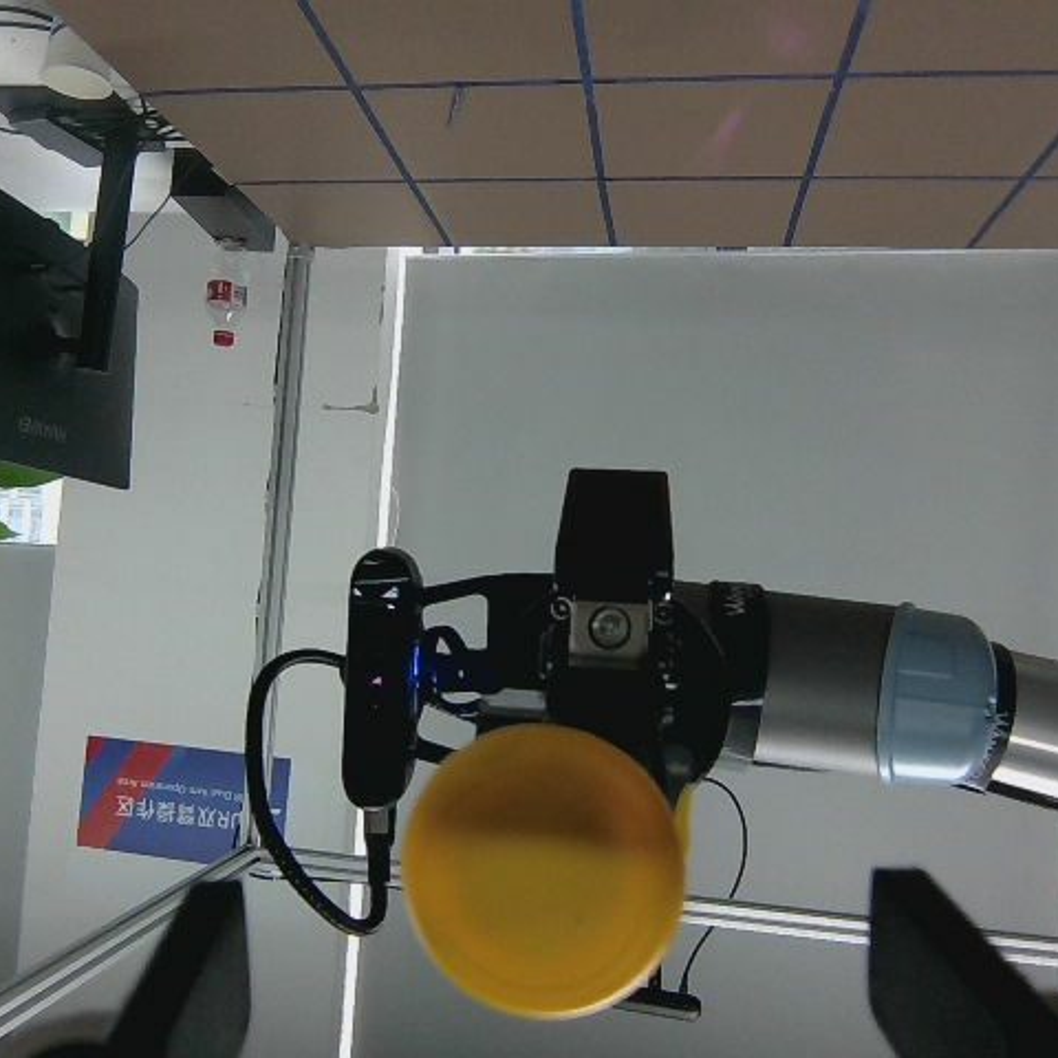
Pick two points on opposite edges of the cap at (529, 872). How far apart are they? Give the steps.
Physical size ≈ 4.4 cm
Edge pixels: (402, 872), (682, 872)
Size in pixels = 682 − 402 = 280 px
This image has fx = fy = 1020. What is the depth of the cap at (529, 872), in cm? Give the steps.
Depth = focal length × physical size ÷ size in pixels = 1020 × 4.4 ÷ 280 = 16.0 cm
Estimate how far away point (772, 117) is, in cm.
105.9
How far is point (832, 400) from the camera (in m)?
2.443
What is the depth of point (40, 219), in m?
1.310
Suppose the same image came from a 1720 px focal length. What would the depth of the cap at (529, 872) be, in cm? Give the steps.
Depth = focal length × physical size ÷ size in pixels = 1720 × 4.4 ÷ 280 = 27.0 cm
